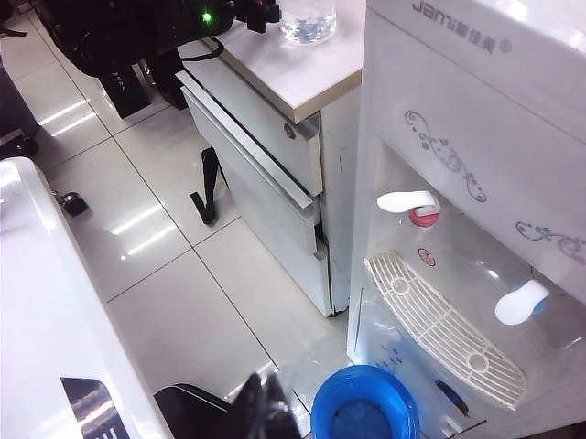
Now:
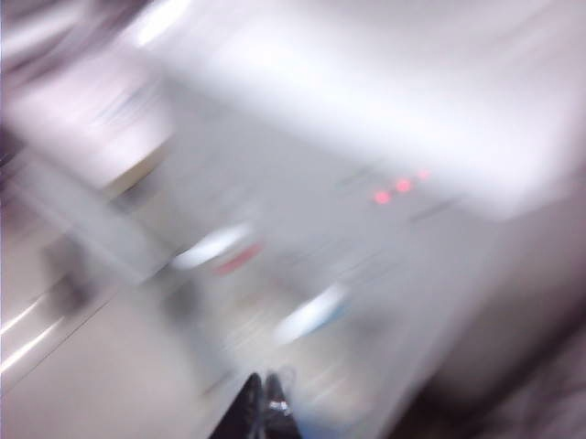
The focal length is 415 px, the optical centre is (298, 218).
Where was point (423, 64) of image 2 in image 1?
out of view
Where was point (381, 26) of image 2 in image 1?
out of view
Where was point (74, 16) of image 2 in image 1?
out of view
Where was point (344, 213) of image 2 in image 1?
out of view
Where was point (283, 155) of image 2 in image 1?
[547, 106]
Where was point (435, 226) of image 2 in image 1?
out of view
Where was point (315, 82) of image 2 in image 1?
out of view
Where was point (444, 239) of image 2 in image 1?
out of view
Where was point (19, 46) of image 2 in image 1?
out of view
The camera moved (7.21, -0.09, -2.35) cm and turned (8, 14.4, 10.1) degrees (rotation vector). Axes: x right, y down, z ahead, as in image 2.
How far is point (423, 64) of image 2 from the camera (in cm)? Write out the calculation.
In image 1: out of view, so can't triangulate
Depth ≈ 25.4 cm
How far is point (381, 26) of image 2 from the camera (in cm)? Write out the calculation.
In image 1: out of view, so can't triangulate
Depth ≈ 27.0 cm
